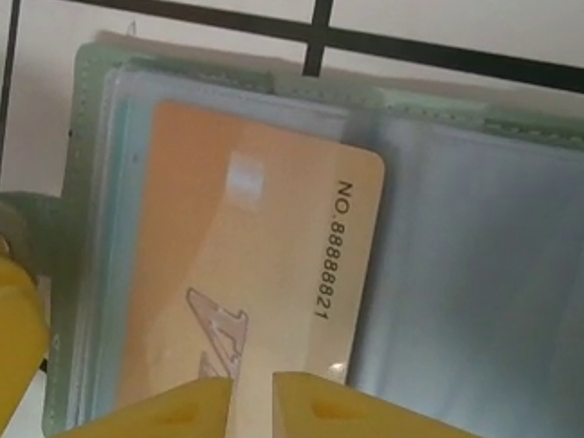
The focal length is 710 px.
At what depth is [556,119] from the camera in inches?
4.42

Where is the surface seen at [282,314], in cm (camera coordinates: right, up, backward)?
(-0.2, -1.8, -13.6)

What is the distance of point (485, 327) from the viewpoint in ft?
0.38

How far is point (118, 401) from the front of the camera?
168mm

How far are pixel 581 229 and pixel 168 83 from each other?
3.39 inches

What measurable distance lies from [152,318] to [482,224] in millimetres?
75

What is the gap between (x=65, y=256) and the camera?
176 mm

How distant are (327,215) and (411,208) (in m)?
0.02

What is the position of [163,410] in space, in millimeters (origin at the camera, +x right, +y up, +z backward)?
(-15, -21, -81)

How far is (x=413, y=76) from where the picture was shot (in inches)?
4.94

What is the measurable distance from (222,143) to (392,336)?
4.8 cm

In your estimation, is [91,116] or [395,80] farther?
[91,116]

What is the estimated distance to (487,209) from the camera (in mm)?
115

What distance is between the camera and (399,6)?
0.12m

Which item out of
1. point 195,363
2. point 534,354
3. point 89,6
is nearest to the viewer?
point 534,354

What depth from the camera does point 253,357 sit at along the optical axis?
0.14 m

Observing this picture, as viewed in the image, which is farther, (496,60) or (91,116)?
(91,116)

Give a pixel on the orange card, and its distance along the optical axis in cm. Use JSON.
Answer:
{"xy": [240, 231], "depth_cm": 13.9}
